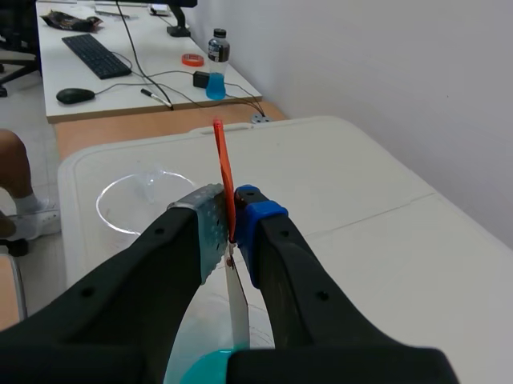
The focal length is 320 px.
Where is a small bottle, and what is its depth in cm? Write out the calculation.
Location: (218, 46)
Opposite edges: (216, 99), (220, 29)
Size in the image = √((220 - 216)² + (99 - 29)²) = 70 px
True size ≈ 22.4 cm
Distance = focal length × true size / size in the image = 320 × 22.4 / 70 = 102.4 cm
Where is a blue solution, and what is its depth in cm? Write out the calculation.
Location: (216, 91)
Opposite edges: (216, 73), (216, 99)
Size in the image = 99 - 73 = 26 px
True size ≈ 8.7 cm
Distance = focal length × true size / size in the image = 320 × 8.7 / 26 = 107.1 cm
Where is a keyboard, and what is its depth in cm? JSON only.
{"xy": [100, 60], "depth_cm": 114.2}
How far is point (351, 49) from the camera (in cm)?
77.3
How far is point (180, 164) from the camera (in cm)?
47.4
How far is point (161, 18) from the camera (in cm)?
166.0
